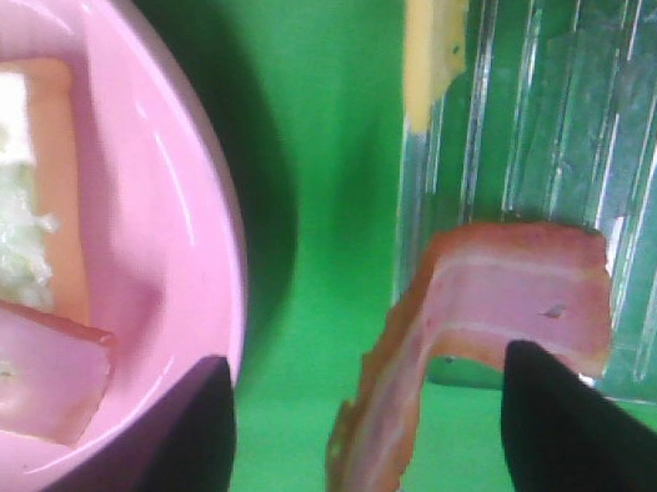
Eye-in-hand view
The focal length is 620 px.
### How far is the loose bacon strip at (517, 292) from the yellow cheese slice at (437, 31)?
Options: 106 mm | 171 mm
106 mm

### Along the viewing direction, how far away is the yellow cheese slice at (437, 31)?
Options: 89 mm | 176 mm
89 mm

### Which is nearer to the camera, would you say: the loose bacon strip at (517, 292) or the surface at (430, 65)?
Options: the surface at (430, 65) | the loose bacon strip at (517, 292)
the surface at (430, 65)

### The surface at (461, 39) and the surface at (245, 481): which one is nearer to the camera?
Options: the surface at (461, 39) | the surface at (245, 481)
the surface at (461, 39)

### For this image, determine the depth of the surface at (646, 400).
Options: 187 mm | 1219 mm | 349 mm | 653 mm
187 mm

